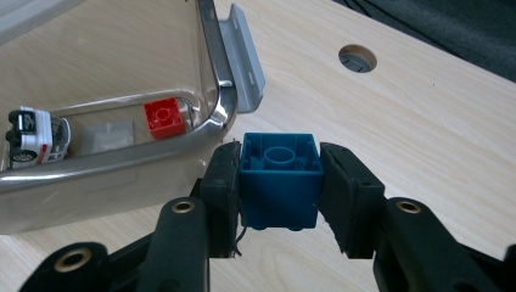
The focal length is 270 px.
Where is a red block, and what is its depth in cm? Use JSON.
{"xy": [164, 118], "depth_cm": 26.5}
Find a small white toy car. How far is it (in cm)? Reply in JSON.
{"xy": [29, 135], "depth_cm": 20.7}
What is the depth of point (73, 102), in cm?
28.5
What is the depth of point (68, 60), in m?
0.312
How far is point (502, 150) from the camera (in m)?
0.287
